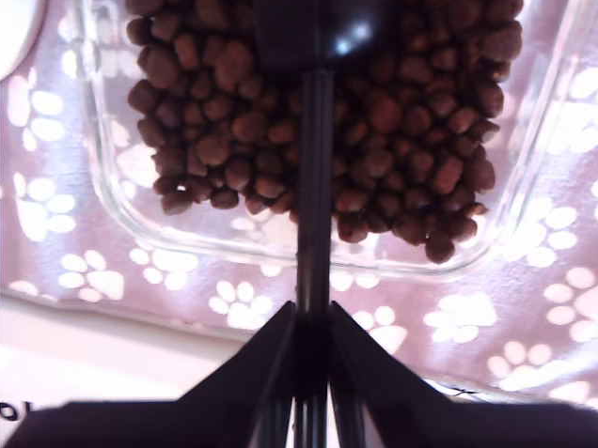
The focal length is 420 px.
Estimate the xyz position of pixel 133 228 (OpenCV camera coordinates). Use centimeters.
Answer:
(-7.7, 0.2, 20.0)

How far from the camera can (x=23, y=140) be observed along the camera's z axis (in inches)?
7.19

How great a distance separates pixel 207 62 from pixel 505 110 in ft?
0.357

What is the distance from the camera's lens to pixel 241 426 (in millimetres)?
68

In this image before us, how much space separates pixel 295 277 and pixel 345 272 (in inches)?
0.93

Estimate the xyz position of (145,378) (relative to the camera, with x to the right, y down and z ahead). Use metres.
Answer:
(-0.087, 0.088, 0.242)

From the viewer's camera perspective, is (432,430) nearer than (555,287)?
Yes

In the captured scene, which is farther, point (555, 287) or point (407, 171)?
point (555, 287)

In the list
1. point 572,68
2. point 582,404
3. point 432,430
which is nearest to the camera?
point 432,430

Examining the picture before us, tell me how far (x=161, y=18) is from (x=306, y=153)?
55mm

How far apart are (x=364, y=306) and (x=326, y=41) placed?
0.433 feet

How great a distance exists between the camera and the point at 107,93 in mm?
172

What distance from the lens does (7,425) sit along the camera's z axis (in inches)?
10.09

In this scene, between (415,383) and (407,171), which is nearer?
(415,383)

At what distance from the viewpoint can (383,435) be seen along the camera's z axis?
70 millimetres

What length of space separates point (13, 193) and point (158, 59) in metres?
0.120

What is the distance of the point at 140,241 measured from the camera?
203 mm

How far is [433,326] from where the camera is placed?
0.205m

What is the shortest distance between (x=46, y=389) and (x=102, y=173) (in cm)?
14.6

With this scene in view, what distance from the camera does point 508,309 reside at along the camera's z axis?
19.7 centimetres

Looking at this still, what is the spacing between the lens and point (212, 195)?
13.5 centimetres

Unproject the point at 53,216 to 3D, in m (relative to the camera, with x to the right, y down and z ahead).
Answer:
(-0.113, -0.003, 0.198)

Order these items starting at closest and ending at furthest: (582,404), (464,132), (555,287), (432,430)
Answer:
(432,430) → (464,132) → (555,287) → (582,404)
